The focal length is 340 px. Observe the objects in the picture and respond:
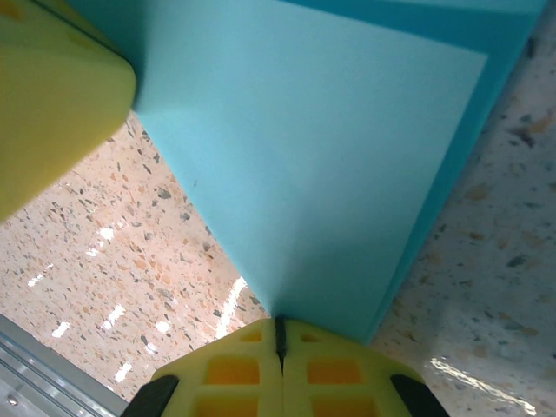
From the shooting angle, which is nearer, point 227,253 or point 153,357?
point 227,253

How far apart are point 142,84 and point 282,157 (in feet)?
0.120

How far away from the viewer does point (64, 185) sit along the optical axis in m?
0.109

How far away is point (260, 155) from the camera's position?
0.071 meters

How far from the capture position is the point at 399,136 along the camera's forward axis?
58 millimetres

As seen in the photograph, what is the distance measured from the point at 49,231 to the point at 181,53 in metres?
0.097

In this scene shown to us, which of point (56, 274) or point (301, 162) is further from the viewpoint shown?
point (56, 274)

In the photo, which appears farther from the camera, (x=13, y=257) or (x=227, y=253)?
(x=13, y=257)

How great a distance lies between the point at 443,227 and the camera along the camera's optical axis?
61mm

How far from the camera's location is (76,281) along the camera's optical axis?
5.37 inches

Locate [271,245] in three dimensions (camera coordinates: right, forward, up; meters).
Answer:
(-0.002, 0.081, -0.008)

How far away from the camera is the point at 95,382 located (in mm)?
181

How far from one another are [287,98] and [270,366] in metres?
0.052

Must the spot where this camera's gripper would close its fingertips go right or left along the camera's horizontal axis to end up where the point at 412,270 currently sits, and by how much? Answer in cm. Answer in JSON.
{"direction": "right", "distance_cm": 2.5}

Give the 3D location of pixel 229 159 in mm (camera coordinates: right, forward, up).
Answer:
(-11, 75, 12)

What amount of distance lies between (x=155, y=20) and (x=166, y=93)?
1.4cm

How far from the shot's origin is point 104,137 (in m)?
0.074

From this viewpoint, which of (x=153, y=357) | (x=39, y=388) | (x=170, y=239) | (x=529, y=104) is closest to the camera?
(x=529, y=104)

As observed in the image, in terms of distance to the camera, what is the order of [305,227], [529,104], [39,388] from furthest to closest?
[39,388] → [305,227] → [529,104]

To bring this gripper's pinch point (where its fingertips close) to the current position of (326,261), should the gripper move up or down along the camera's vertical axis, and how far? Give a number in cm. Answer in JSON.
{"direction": "up", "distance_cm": 2.3}

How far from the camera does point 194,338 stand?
116mm

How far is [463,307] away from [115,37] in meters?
0.092

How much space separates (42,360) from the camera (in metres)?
0.206

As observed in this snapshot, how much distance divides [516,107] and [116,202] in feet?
0.323

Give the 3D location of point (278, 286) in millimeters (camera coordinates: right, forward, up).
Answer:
(0, 86, -19)

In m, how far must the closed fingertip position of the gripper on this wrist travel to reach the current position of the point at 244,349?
0.023

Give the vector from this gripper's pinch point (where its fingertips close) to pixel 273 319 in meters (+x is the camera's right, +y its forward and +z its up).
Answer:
(-0.003, -0.002, 0.006)
